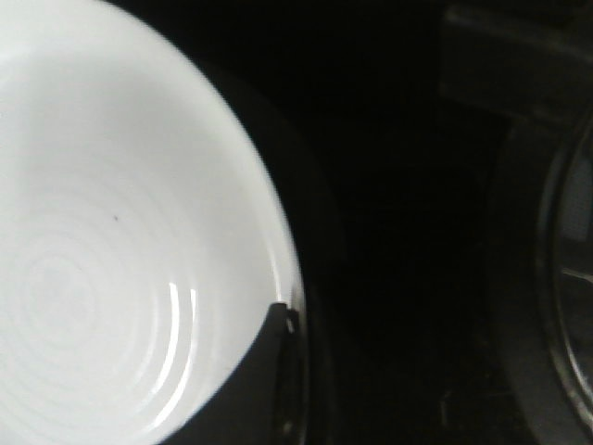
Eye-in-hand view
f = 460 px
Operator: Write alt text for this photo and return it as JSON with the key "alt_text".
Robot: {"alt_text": "Close-up of a round, glossy dish on a dark surface, with a dark rounded object at the right edge."}
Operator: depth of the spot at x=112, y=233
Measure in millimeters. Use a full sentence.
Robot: The scene depth at the spot at x=112, y=233 is 148 millimetres.
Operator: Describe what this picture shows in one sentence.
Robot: A shiny round dish with faint concentric rings fills the left side, set against a very dark background with a dark, curved-rim object on the right.
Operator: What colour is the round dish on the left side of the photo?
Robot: White
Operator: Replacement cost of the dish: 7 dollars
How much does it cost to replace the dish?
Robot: Replacing the dish costs 7 dollars.
